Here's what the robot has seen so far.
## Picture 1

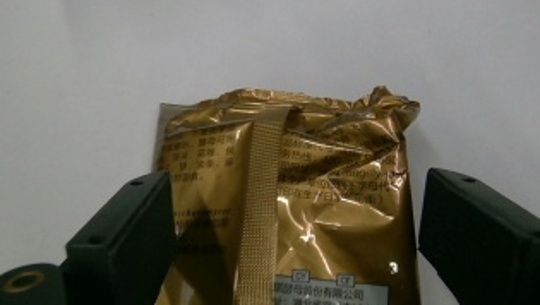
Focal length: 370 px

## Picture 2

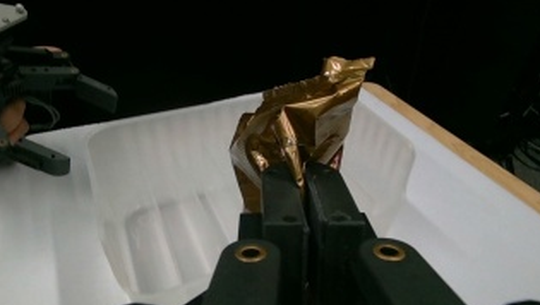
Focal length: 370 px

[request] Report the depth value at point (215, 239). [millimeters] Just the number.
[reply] 326
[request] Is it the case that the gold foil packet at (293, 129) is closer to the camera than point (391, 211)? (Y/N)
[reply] Y
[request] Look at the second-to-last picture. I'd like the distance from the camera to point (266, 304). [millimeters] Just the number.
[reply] 90
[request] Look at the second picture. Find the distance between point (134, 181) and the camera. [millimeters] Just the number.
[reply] 330
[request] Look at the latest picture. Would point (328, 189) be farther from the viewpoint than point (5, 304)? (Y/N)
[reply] N
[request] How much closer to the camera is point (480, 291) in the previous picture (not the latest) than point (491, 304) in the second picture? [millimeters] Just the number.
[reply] 220
